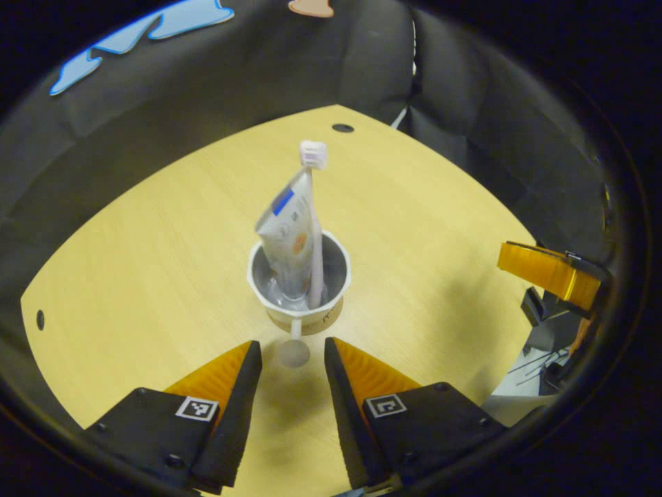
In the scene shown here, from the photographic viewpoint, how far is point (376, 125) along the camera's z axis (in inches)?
20.06

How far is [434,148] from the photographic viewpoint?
2.412 feet

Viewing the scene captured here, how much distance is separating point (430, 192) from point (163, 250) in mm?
483

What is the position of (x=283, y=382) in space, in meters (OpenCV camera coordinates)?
(-0.045, 0.171, 0.198)

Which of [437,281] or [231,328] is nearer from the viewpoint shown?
[231,328]

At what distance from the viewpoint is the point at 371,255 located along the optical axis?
29.7 cm

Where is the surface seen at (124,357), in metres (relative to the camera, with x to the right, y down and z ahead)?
(-0.273, 0.177, 0.159)

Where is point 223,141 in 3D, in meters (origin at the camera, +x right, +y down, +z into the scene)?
(-0.234, -0.285, 0.405)

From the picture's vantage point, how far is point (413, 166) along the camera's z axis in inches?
16.78

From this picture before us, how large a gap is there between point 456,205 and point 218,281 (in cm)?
44.7

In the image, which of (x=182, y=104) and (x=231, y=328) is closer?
(x=231, y=328)

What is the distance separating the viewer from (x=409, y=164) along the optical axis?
0.427 m

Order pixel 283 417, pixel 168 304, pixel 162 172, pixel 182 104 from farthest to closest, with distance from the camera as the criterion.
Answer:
pixel 162 172, pixel 182 104, pixel 168 304, pixel 283 417

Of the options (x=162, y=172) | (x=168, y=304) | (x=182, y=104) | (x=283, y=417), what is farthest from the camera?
(x=162, y=172)

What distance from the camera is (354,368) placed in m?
0.104

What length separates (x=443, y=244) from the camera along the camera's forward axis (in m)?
0.328

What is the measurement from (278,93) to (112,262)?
56.1 cm

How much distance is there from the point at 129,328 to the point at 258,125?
0.561 meters

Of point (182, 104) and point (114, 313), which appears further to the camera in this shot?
point (182, 104)

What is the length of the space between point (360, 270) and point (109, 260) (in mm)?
412

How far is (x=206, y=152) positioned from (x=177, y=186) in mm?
126

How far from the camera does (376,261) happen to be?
0.293 metres

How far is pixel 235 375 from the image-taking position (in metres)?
0.088
